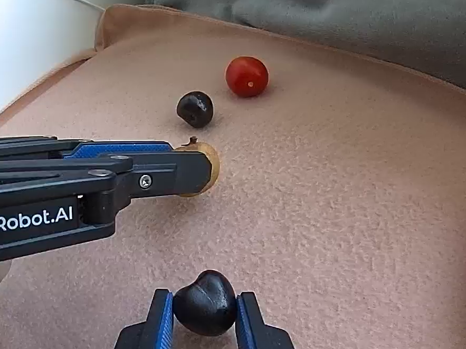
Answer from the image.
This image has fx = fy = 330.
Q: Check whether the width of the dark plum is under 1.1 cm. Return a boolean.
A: false
